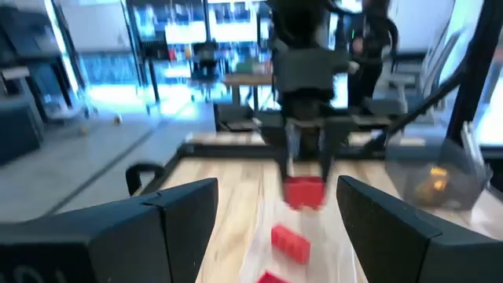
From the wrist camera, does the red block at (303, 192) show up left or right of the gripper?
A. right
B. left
A.
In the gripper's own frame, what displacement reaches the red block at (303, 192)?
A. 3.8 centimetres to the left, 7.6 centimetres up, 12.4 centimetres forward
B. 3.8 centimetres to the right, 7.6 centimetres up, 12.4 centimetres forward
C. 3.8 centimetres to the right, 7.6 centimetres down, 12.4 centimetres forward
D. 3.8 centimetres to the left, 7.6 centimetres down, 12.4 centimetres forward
C.
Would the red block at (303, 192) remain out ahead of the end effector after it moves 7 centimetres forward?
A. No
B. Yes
B.
